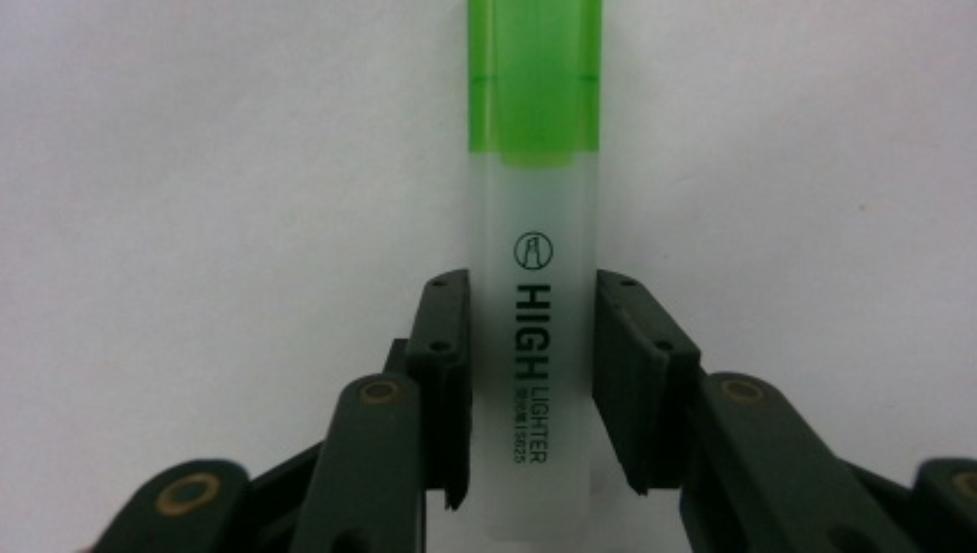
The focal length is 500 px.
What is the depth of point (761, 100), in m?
0.113
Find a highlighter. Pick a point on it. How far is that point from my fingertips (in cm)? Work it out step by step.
Where the fingertips would meet: at (531, 310), depth ≈ 11.4 cm
Highlighter: at (533, 38), depth ≈ 7.8 cm
Ahead = object depth − fingertip depth = 7.8 − 11.4 = -3.6 cm
Right of the fingertips ≈ -0.3 cm
Down from the fingertips ≈ -4.5 cm
Distance = √(ahead² + right² + down²) = √((-3.6)² + (-0.3)² + (-4.5)²) = 5.8 cm
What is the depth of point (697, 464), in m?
0.072
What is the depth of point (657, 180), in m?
0.116
